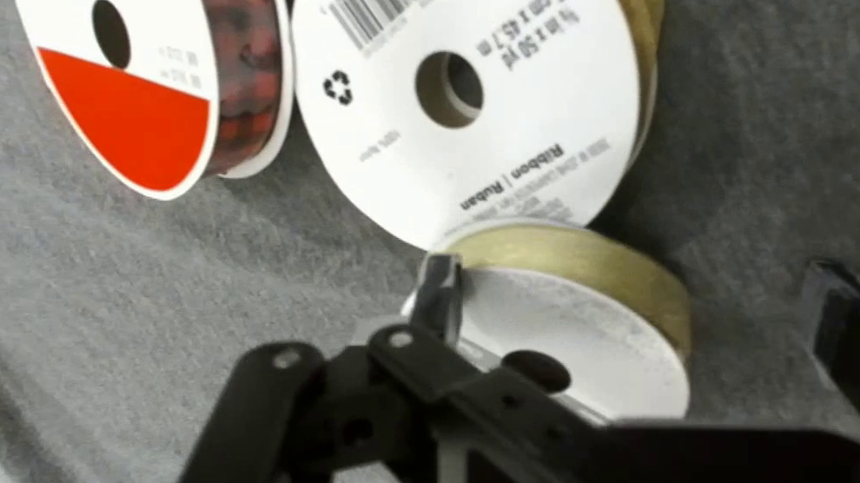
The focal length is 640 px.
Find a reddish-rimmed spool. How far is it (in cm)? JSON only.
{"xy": [135, 43], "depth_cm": 16.7}
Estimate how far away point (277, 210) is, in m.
0.225
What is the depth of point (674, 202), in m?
0.170
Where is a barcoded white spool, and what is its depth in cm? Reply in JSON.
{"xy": [519, 0], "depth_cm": 14.1}
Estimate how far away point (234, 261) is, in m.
0.244
